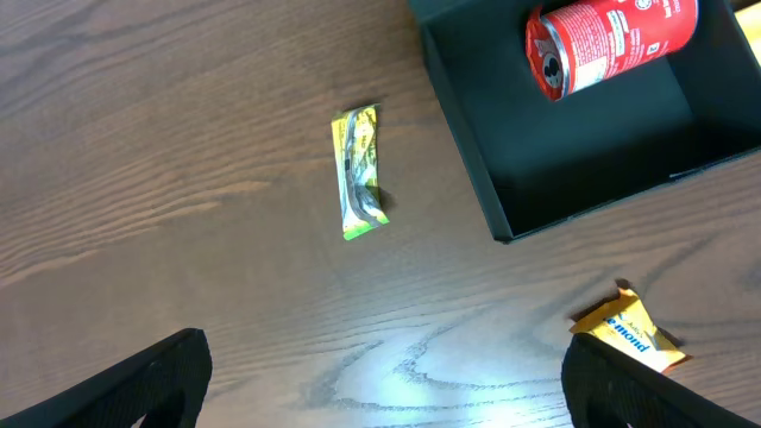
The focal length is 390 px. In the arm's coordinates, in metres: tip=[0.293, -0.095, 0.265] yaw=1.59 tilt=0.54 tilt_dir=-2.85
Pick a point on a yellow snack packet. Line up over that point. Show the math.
Yellow snack packet: pixel (620, 322)
Going straight down, the gripper lands at: (427, 267)
Offset right in the picture ≈ 0.157 m
Offset up in the picture ≈ -0.039 m
Picture right, in the arm's axes = (cos(yaw), sin(yaw)) = (cos(1.59), sin(1.59)) = (-0.019, 1.000)
Picture up, in the arm's axes = (-sin(yaw), cos(yaw)) = (-1.000, -0.019)
Move = offset right × picture right + offset up × picture up = 0.157 × (-0.019, 1.000) + (-0.039) × (-1.000, -0.019) = (0.036, 0.158) m
New position = tip + move = (0.293, -0.095) + (0.036, 0.158) = (0.329, 0.063) m
Distance to move = √(0.036² + 0.158²) = 0.162 m
Lined up already (within 0.02 m)? 0.162 ≥ 0.02, so no
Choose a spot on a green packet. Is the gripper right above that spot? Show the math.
Green packet: pixel (354, 124)
Going straight down, the gripper lands at: (427, 267)
Offset right in the picture ≈ -0.065 m
Offset up in the picture ≈ 0.130 m
Picture right, in the arm's axes = (cos(yaw), sin(yaw)) = (cos(1.59), sin(1.59)) = (-0.019, 1.000)
Picture up, in the arm's axes = (-sin(yaw), cos(yaw)) = (-1.000, -0.019)
Move = offset right × picture right + offset up × picture up = -0.065 × (-0.019, 1.000) + 0.130 × (-1.000, -0.019) = (-0.129, -0.067) m
New position = tip + move = (0.293, -0.095) + (-0.129, -0.067) = (0.164, -0.162) m
Distance to move = √((-0.129)² + (-0.067)²) = 0.145 m
Lined up (within 0.02 m)? 0.145 ≥ 0.02, so no
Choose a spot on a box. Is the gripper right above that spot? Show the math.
Box: pixel (561, 156)
Going straight down, the gripper lands at: (427, 267)
Offset right in the picture ≈ 0.120 m
Offset up in the picture ≈ 0.104 m
Picture right, in the arm's axes = (cos(yaw), sin(yaw)) = (cos(1.59), sin(1.59)) = (-0.019, 1.000)
Picture up, in the arm's axes = (-sin(yaw), cos(yaw)) = (-1.000, -0.019)
Move = offset right × picture right + offset up × picture up = 0.120 × (-0.019, 1.000) + 0.104 × (-1.000, -0.019) = (-0.106, 0.118) m
New position = tip + move = (0.293, -0.095) + (-0.106, 0.118) = (0.187, 0.023) m
Distance to move = √((-0.106)² + 0.118²) = 0.159 m
Lined up (within 0.02 m)? 0.159 ≥ 0.02, so no
